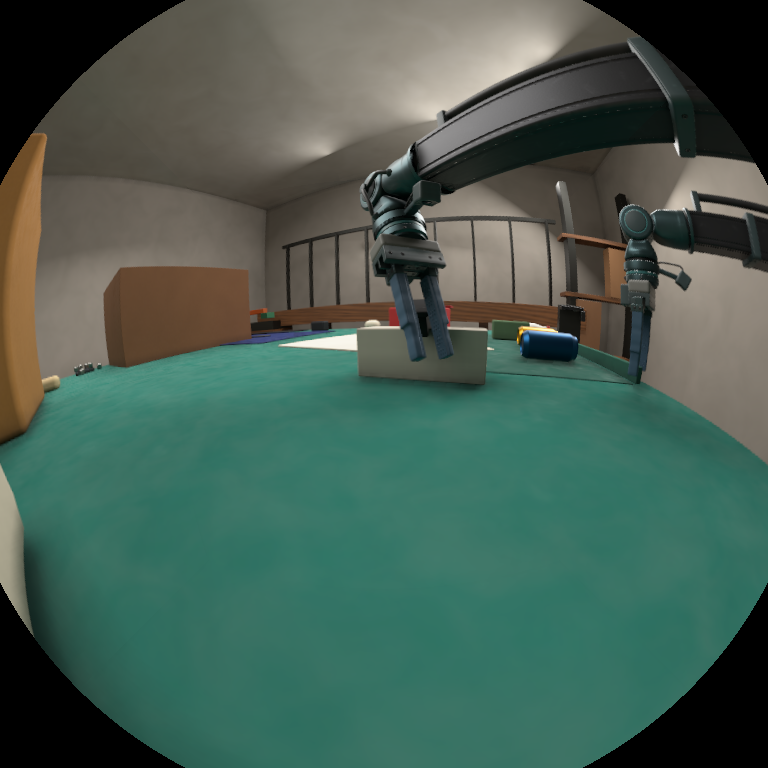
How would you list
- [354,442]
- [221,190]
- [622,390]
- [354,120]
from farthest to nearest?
[221,190], [354,120], [622,390], [354,442]

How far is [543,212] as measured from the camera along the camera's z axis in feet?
6.618

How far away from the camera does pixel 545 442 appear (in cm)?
16.8

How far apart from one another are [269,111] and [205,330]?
77.07 inches

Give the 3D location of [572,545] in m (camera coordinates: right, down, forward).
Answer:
(0.082, 0.070, 0.076)

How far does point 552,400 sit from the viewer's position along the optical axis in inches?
10.06

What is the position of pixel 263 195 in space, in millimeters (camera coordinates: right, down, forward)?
(-1673, -2617, 2683)

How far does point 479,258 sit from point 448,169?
106.14 inches

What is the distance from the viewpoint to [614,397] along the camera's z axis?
24.9cm

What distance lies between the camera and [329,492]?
0.426ft

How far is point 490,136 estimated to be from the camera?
0.132m

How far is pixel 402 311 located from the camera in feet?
0.876

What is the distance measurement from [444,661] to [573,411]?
257mm

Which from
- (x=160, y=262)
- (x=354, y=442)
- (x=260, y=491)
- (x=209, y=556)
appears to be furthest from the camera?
(x=160, y=262)

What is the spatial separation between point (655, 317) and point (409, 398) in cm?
234.3

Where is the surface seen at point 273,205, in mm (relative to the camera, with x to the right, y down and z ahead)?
(-1685, -2722, 3076)

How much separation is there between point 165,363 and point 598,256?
3.571m

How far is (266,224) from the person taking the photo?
327.2 centimetres

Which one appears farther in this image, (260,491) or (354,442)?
(354,442)

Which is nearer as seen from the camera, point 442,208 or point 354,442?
point 354,442

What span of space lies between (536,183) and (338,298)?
265.9cm

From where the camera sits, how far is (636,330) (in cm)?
25.2

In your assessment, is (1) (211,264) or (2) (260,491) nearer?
(2) (260,491)
